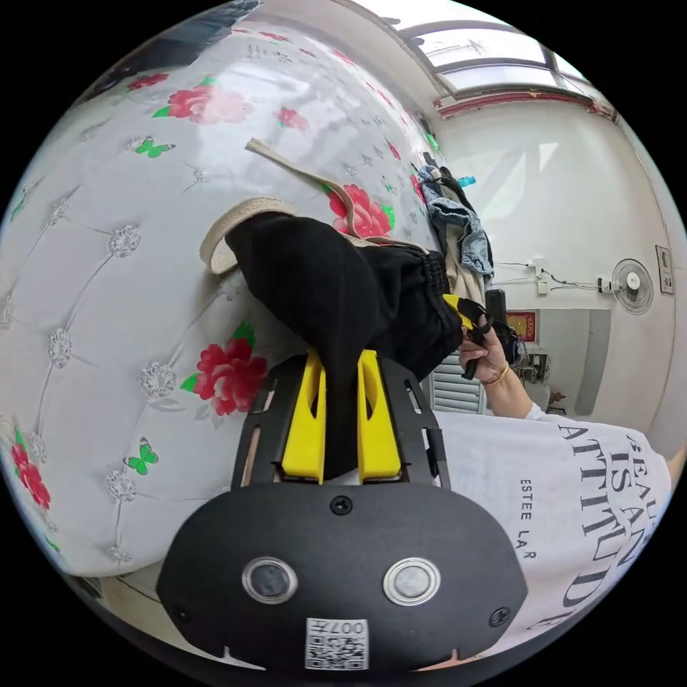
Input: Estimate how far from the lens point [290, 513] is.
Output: 4.3 centimeters
